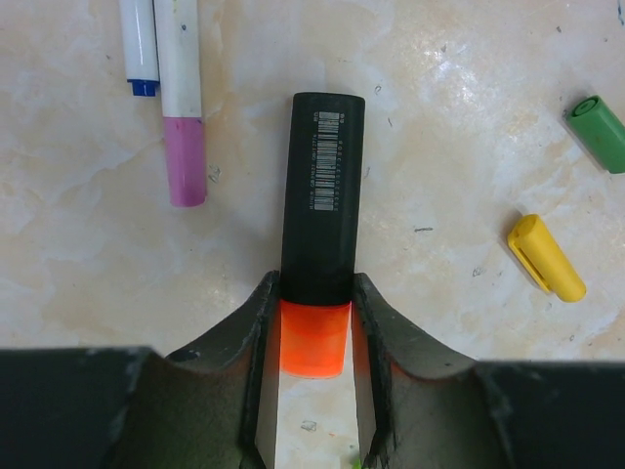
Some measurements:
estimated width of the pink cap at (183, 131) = 13 mm.
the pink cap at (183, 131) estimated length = 30 mm.
